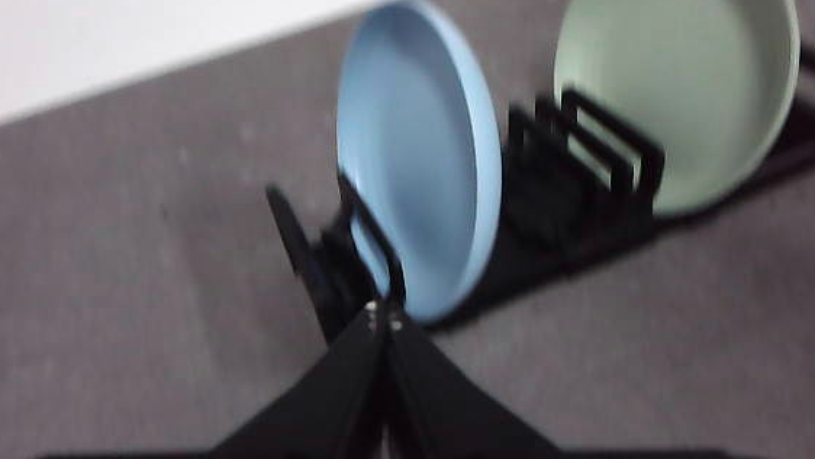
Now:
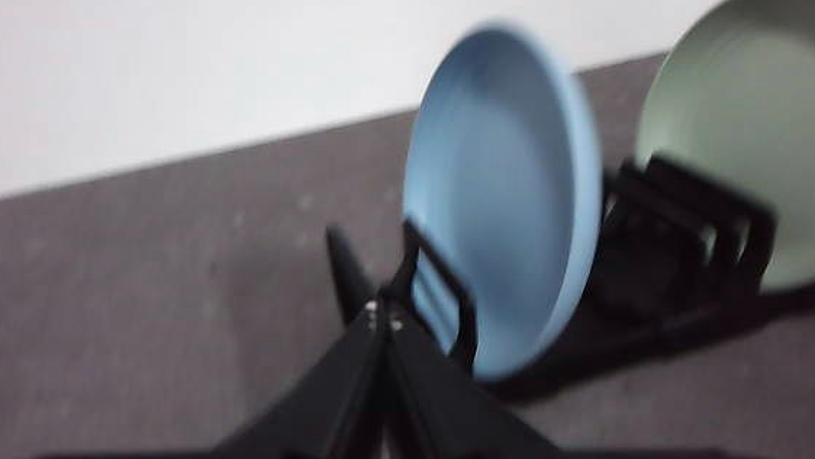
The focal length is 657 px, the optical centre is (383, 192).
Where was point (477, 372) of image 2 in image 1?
[407, 314]
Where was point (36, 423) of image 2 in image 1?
[24, 381]
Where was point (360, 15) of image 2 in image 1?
out of view
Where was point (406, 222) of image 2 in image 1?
[341, 174]
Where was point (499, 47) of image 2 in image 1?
[406, 19]
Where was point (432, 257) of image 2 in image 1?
[364, 216]
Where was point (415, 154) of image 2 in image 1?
[343, 106]
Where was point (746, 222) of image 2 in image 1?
[638, 160]
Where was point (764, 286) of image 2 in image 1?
[659, 211]
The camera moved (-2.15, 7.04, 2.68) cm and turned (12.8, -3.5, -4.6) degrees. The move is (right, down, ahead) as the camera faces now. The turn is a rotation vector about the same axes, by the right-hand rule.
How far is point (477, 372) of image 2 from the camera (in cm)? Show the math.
In image 1: (407, 314)
Lens distortion: small
Without the rotation = (407, 314) rotated by (-12.8, 3.5, 4.6) degrees = (434, 479)
Shift in y = 479 − 372 = 107 px
Pixels from centre = 479 − 192 = 287 px
Depth = (focal length × move down − pixels from centre × move ahead) ÷ shift = (657 × 7.04 − 287 × 2.68) ÷ 107 = (4625.28 − 769.16) ÷ 107 = 3856.12 ÷ 107 = 36.0 cm
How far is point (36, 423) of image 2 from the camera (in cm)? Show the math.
In image 1: (24, 381)
Lens distortion: small
Without the rotation = (24, 381) rotated by (-12.8, 3.5, 4.6) degrees = (25, 513)
Shift in y = 513 − 423 = 90 px
Pixels from centre = 513 − 192 = 321 px
Depth = (focal length × move down − pixels from centre × move ahead) ÷ shift = (657 × 7.04 − 321 × 2.68) ÷ 90 = (4625.28 − 860.28) ÷ 90 = 3765 ÷ 90 = 41.8 cm
